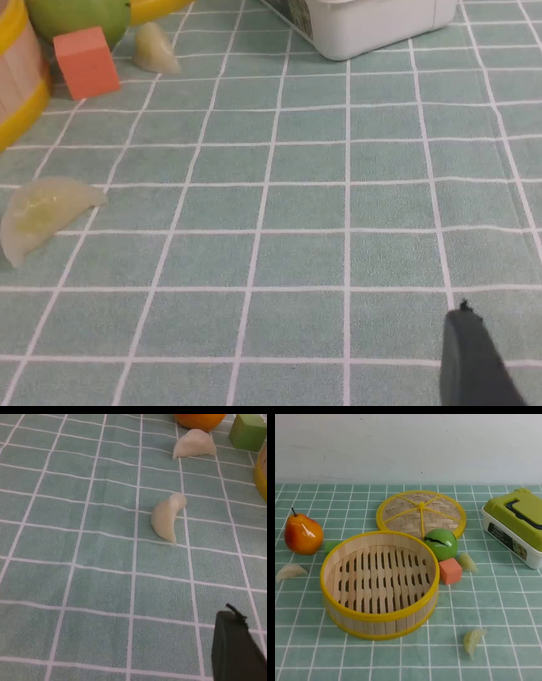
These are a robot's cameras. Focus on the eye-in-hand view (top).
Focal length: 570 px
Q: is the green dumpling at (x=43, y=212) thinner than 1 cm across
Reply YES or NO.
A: NO.
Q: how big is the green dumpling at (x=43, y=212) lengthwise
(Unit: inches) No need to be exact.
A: It measures roughly 2 in.
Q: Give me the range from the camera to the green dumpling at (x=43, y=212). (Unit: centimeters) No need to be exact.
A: It's roughly 31 cm from the lens.
